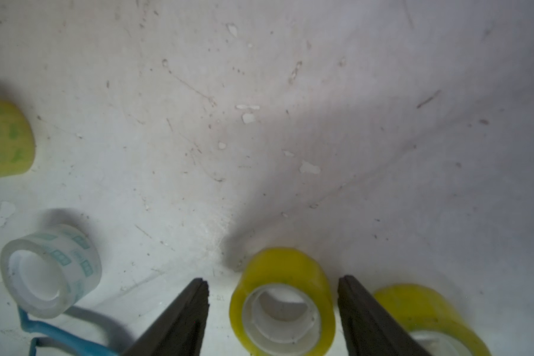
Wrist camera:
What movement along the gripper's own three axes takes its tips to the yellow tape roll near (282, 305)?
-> Right by 0.5cm, down by 1.8cm, forward by 0.3cm
